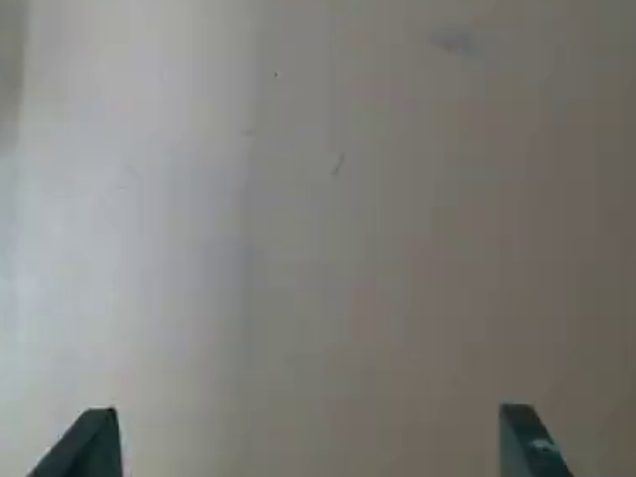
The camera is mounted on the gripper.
(1) Are the camera and the spot at (596,291) separated by more than 130 centimeters?
Solution: No
(2) What's the distance from my viewpoint to the spot at (318,89)? Tell me briefly.
Solution: The spot at (318,89) is at a depth of 57.5 centimeters.
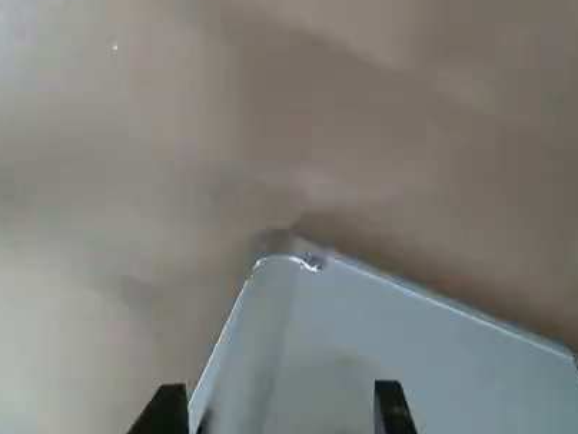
(3) Are the camera and the spot at (62,232) separated by more than 10 centimeters?
Solution: Yes
(4) What's the distance from my viewpoint to the spot at (524,13)? Tell me briefly.
Solution: The spot at (524,13) is at a depth of 16.9 centimeters.
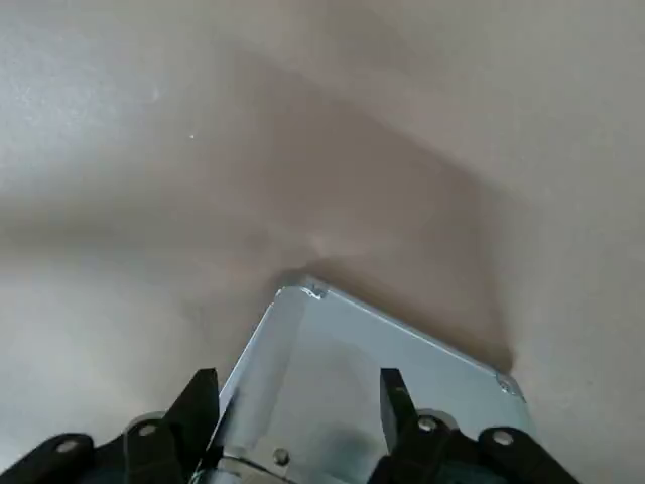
(5) Are the camera and the spot at (312,367) separated by more than 7 centimeters?
Solution: Yes
(6) What's the distance from my viewpoint to the spot at (97,74)? Tell me briefly.
Solution: The spot at (97,74) is at a depth of 19.3 centimeters.
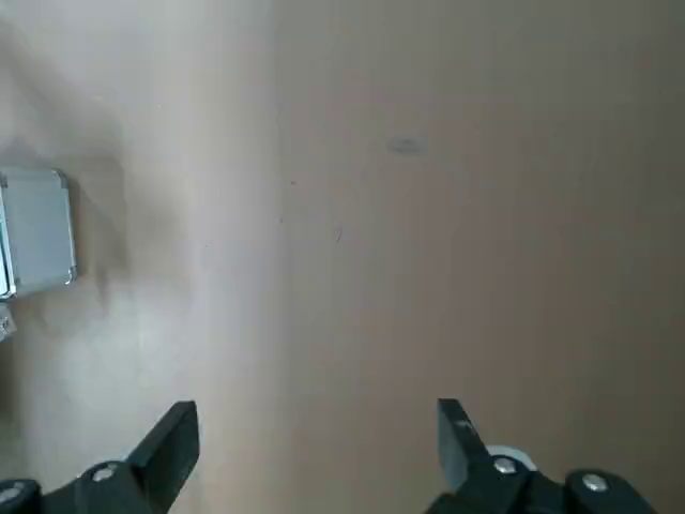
(7) Are the camera and the spot at (202,391) separated by more than 200 centimeters?
Solution: No
(8) What's the distance from my viewpoint to the spot at (299,473)? Tell me briefly.
Solution: The spot at (299,473) is at a depth of 64.1 centimeters.
